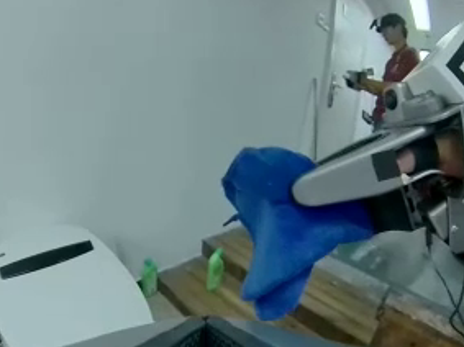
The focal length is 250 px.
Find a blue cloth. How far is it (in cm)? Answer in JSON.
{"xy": [292, 234], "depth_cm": 17.9}
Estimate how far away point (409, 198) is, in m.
0.165
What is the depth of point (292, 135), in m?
1.835
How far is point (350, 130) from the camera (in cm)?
259.7
